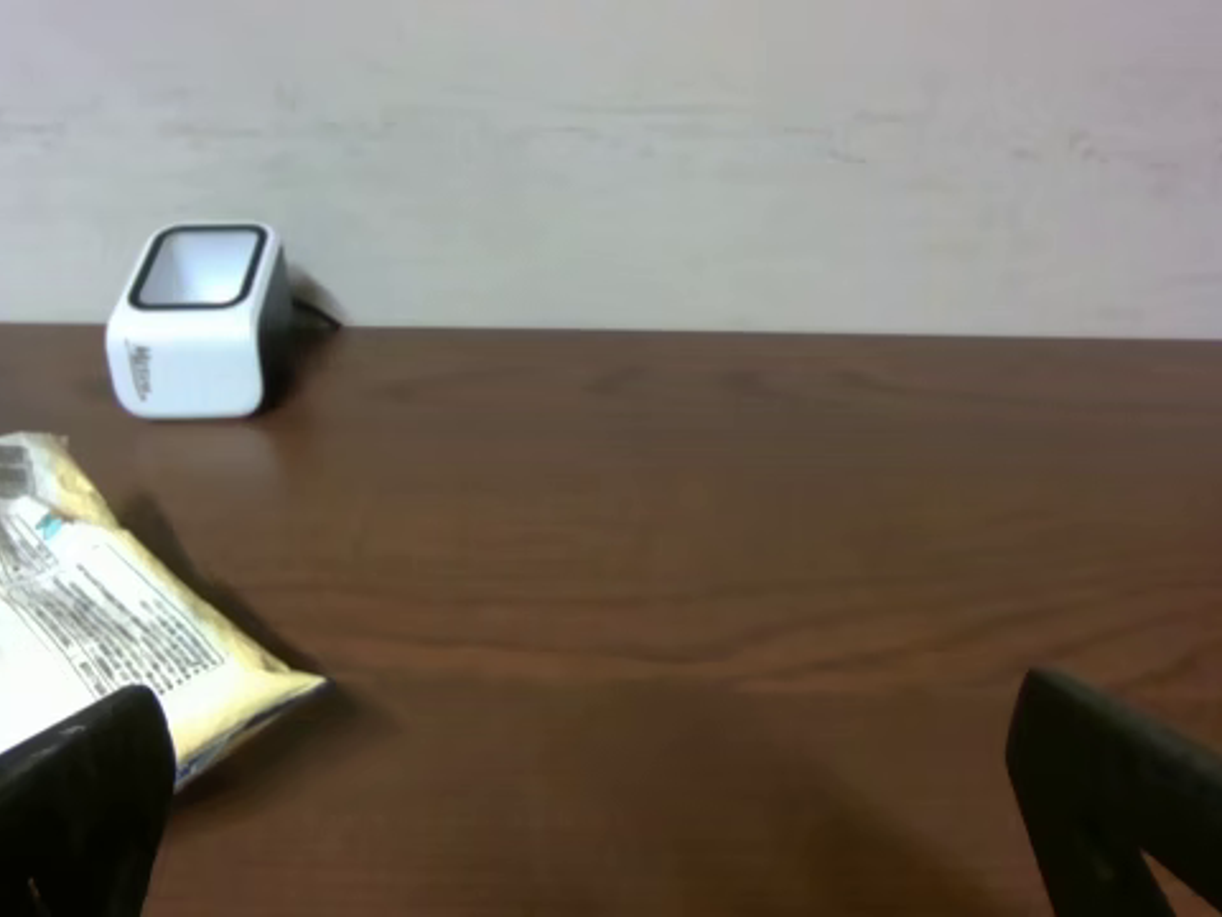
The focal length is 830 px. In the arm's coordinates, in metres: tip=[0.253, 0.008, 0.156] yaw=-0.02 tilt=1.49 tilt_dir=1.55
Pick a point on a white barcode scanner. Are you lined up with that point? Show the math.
White barcode scanner: at (199, 329)
Going straight down, the gripper lands: below the picture
Gap right in the picture ≈ -0.215 m
Gap up in the picture ≈ 0.377 m
Picture right, in the arm's axes = (cos(yaw), sin(yaw)) = (cos(-0.02), sin(-0.02)) = (1.000, -0.020)
Picture up, in the arm's axes = (-sin(yaw), cos(yaw)) = (0.020, 1.000)
Move = gap right * picture right + gap up * picture up = -0.215 * (1.000, -0.020) + 0.377 * (0.020, 1.000) = (-0.207, 0.381) m
Target = tip + move = (0.253, 0.008) + (-0.207, 0.381) = (0.046, 0.389) m
Distance to move = sqrt((-0.207)^2 + 0.381^2) = 0.434 m
Lined up (within 0.02 m)? 0.434 >= 0.02, so no
